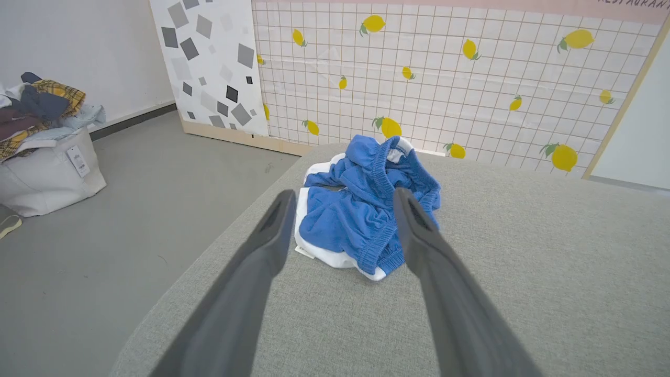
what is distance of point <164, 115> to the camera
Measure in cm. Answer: about 168.4 cm
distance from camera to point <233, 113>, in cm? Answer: about 119.9 cm
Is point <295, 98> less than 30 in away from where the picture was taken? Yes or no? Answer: no
